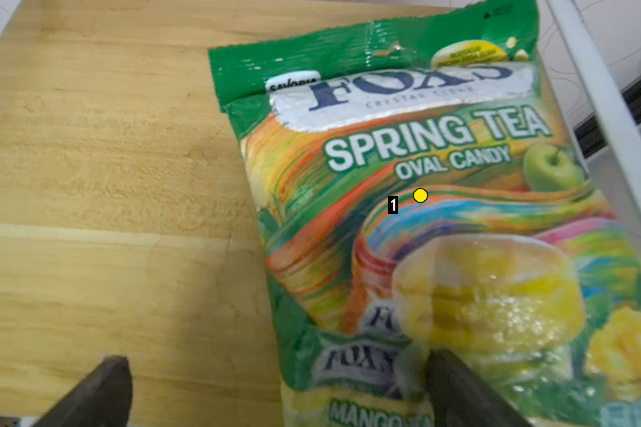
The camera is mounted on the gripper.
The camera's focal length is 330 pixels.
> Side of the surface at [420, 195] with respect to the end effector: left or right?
Right
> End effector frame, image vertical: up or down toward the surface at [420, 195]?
Up
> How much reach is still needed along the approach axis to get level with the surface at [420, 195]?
0.02 m
